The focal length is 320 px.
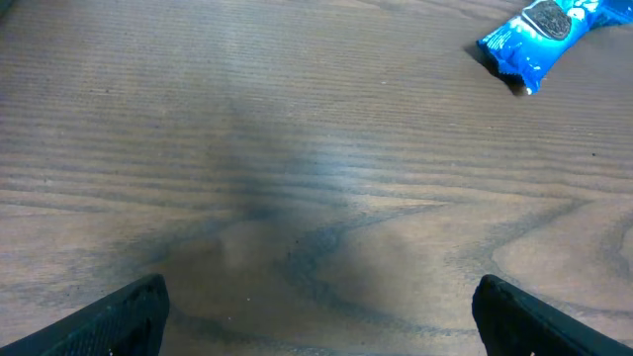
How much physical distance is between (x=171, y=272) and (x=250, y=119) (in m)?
0.103

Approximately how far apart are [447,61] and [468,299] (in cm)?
18.5

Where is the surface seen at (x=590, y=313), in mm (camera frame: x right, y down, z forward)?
(164, 81, 192)

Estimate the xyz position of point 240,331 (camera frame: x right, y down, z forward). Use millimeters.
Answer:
(-38, 75, 158)

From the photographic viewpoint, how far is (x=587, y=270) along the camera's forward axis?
20.4 cm

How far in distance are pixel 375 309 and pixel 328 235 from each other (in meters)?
0.047

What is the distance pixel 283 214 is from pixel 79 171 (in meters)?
0.116

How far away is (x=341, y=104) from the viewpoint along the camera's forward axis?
0.746ft

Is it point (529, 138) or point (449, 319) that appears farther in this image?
point (529, 138)

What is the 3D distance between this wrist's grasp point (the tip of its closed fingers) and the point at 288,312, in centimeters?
8.0

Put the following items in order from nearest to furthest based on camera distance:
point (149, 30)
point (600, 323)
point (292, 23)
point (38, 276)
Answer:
point (38, 276), point (600, 323), point (149, 30), point (292, 23)

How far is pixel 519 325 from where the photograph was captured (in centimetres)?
7.5

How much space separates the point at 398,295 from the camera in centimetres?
17.8

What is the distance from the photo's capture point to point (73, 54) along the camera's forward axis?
20.8 cm

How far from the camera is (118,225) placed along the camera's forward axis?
16.9 cm

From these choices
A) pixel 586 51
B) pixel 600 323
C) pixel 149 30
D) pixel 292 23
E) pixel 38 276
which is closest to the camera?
pixel 38 276

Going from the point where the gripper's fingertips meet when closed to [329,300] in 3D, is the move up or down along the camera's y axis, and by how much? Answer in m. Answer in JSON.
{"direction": "down", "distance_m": 0.031}

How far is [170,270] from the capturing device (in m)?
0.164

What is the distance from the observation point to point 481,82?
0.851ft

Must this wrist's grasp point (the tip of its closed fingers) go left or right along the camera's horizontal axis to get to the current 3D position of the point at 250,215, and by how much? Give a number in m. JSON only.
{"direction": "left", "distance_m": 0.038}

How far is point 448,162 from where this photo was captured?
221mm

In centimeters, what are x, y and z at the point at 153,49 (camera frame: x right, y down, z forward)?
(-11.4, -8.9, 22.0)

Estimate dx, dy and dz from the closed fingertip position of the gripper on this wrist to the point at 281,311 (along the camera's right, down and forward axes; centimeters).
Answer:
(-1.8, 3.5, 6.9)

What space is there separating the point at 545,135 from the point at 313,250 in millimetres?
204

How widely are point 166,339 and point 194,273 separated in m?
0.032

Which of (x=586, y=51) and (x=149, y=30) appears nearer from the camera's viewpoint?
(x=149, y=30)

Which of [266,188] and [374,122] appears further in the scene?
[374,122]
